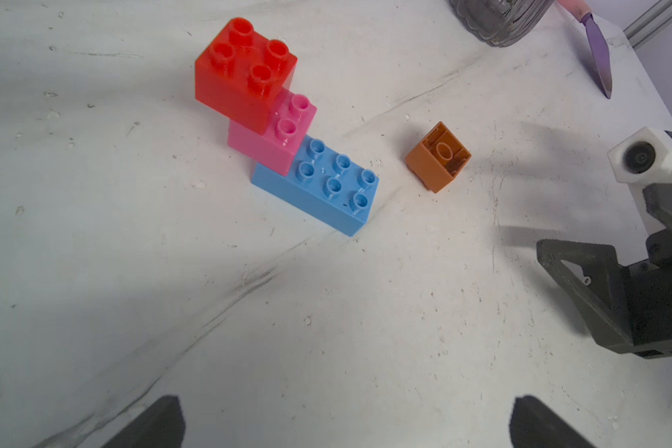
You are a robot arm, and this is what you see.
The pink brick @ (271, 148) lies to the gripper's left.
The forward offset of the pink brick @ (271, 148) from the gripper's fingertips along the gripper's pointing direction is 9 centimeters.
